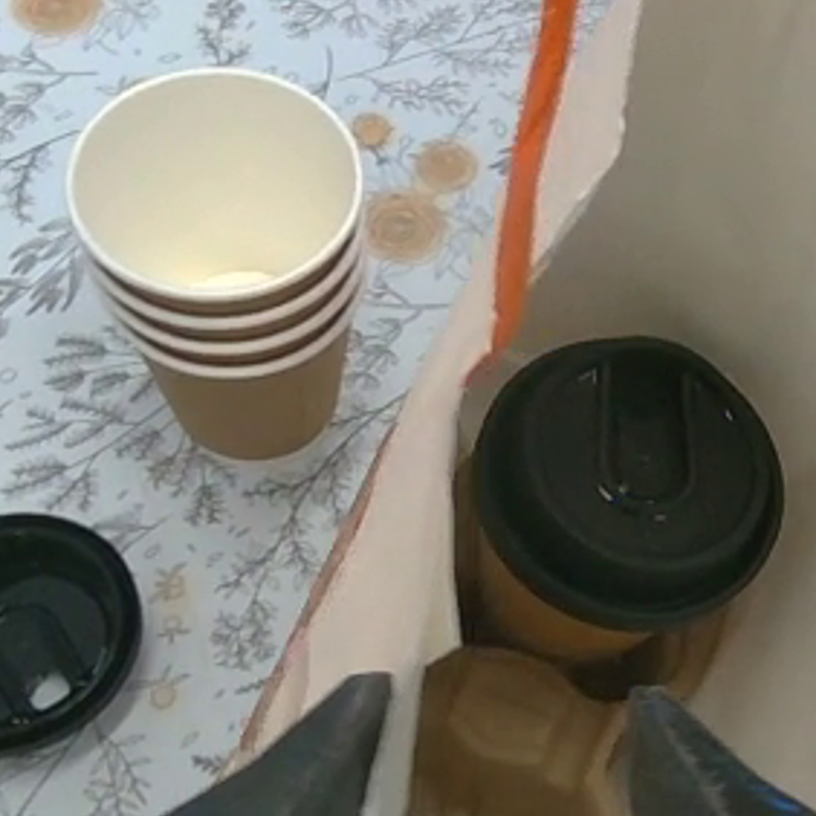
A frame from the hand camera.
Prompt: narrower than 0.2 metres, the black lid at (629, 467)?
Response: yep

